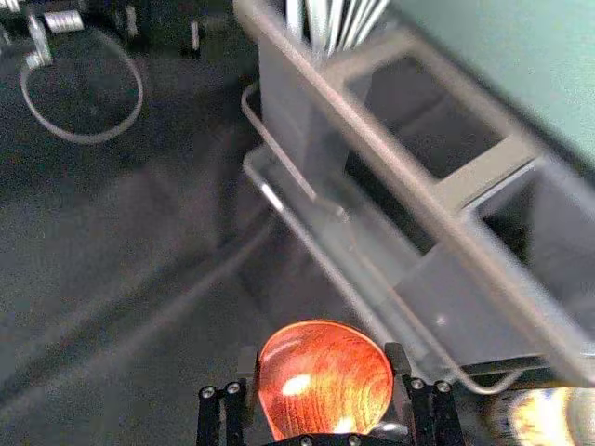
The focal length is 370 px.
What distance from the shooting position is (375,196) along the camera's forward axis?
0.330 meters

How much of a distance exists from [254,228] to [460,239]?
203 millimetres

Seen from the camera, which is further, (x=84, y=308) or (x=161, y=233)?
(x=161, y=233)

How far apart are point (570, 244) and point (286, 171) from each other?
221 mm

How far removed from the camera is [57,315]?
0.274 metres

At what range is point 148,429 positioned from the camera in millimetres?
248

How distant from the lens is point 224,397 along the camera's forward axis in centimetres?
12.8

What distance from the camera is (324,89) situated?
17.2 cm

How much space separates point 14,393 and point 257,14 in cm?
29.3

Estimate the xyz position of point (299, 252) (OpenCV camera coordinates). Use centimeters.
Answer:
(0.2, 2.4, 31.1)

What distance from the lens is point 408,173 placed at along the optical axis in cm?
15.2

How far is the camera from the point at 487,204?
15.3 centimetres

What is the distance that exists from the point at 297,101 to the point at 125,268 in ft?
0.630

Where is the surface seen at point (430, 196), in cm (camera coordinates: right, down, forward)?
(5.4, -1.1, 14.7)

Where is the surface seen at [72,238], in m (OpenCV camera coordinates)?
(-0.186, 0.012, 0.301)

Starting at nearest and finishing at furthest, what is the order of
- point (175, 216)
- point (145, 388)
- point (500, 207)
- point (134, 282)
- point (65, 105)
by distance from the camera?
point (500, 207) → point (145, 388) → point (134, 282) → point (175, 216) → point (65, 105)

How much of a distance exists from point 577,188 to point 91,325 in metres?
0.311

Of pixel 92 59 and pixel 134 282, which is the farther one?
pixel 92 59

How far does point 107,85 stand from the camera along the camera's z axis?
0.369 m

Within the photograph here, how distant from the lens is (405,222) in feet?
1.063

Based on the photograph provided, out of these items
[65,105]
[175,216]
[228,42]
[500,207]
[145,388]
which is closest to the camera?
[500,207]

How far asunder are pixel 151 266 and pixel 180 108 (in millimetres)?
166

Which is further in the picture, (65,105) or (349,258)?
(65,105)
